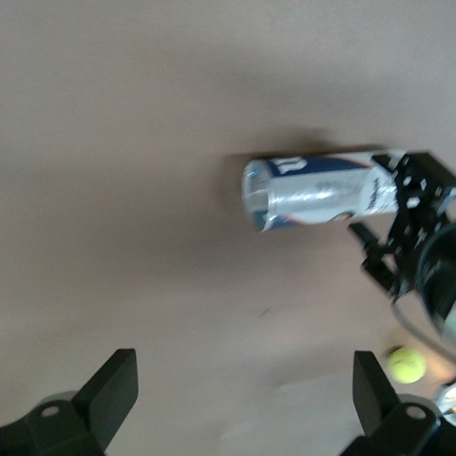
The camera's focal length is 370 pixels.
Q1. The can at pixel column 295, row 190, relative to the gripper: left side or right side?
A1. Right.

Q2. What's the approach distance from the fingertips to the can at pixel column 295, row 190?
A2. 20.6 cm.

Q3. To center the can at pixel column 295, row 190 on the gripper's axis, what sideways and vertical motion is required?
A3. Right by 3.7 cm, up by 8.5 cm.

